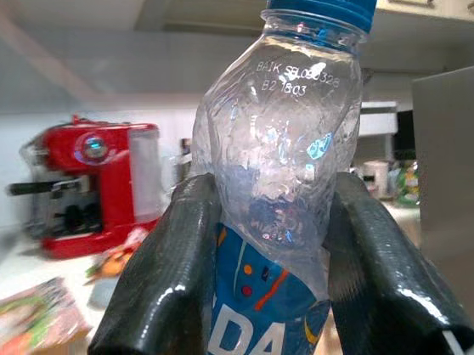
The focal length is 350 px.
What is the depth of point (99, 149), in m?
0.723
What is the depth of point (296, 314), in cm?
8.6
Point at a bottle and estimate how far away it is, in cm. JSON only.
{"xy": [276, 130], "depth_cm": 8.4}
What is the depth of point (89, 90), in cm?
89.4
